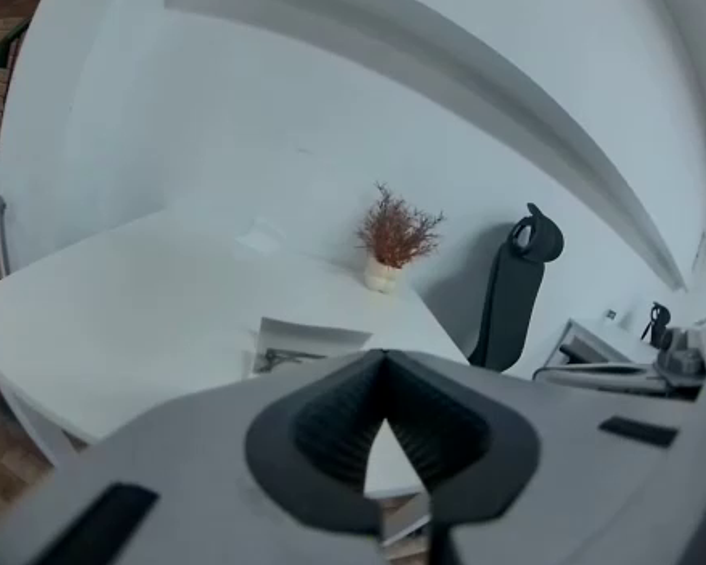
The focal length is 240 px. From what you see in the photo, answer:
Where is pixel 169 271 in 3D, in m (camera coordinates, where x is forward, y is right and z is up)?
(0.408, -0.338, 0.008)

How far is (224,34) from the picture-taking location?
411 mm

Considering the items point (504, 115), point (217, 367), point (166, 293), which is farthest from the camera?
point (504, 115)

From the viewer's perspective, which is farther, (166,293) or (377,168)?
(377,168)

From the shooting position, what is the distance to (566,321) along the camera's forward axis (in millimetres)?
1106

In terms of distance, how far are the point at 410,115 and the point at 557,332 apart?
55.18 inches

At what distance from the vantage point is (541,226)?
0.566 metres

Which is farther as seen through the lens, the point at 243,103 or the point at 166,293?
the point at 243,103

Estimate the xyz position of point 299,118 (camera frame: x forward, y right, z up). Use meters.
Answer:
(0.546, -0.154, 0.423)

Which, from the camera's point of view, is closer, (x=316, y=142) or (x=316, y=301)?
(x=316, y=301)

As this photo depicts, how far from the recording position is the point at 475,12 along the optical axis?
319mm

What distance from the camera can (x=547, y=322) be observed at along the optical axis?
106.4cm

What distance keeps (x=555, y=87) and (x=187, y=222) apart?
1144mm

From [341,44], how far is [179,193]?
0.612 metres

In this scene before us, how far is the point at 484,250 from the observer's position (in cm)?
80.0

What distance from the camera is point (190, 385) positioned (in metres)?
0.254

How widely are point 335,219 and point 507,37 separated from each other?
715 mm

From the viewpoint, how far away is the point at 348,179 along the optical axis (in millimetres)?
636

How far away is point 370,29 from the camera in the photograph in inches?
17.39

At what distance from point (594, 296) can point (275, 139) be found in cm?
182.5

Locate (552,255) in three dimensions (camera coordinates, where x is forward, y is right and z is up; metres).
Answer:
(0.688, 0.702, 0.069)

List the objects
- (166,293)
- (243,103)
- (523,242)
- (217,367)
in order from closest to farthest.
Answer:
(217,367)
(166,293)
(243,103)
(523,242)

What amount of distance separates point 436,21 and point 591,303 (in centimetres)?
167.8
